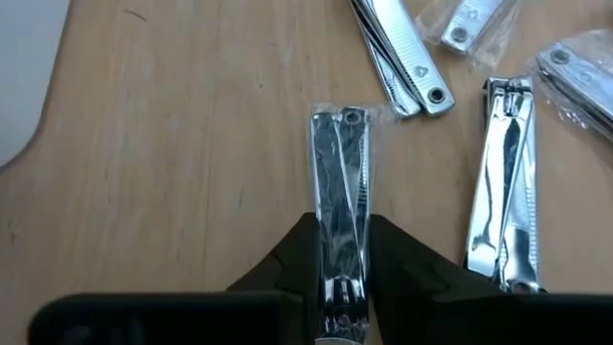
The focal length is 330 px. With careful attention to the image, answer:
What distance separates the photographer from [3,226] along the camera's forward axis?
96 mm

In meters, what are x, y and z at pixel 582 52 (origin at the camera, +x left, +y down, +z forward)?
(-0.094, -0.041, 0.109)

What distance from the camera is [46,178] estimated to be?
10.0 cm

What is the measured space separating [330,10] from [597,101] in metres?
0.093

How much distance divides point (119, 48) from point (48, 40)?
27mm

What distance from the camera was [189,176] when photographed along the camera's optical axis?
9.9cm

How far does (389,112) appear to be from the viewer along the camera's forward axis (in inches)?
4.17

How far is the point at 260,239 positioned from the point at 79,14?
10.5 centimetres

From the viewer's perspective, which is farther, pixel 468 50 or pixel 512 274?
pixel 468 50

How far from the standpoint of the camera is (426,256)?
2.87 inches

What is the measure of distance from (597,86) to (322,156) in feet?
0.308

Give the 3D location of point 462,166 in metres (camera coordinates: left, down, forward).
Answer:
(-0.049, -0.002, 0.101)

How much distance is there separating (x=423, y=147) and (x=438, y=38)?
41 millimetres

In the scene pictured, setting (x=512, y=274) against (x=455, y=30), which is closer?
(x=512, y=274)

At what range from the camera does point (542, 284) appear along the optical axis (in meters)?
0.091

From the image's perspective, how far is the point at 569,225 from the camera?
0.311 ft

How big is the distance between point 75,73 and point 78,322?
0.104m

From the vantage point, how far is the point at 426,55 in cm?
10.7

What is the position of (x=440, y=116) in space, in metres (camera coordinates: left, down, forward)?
(-0.044, -0.018, 0.105)

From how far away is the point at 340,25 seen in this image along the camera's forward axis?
11.3 centimetres
